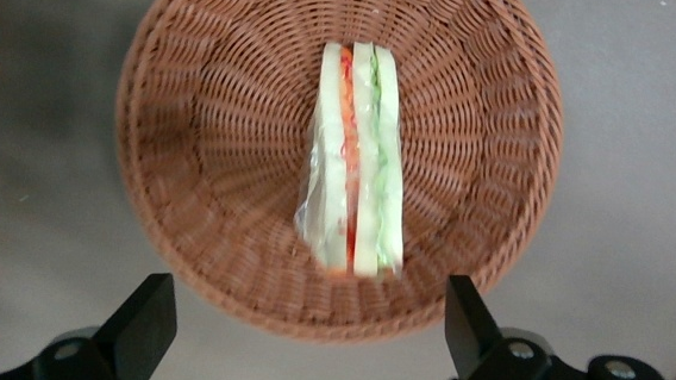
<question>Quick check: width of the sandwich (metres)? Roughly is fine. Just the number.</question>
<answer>0.06</answer>
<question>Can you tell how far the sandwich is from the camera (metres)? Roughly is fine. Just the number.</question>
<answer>0.26</answer>
